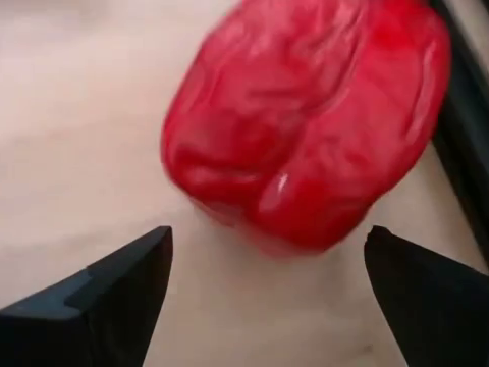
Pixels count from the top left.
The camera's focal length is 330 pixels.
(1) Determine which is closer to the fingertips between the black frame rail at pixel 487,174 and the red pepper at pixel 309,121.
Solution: red pepper
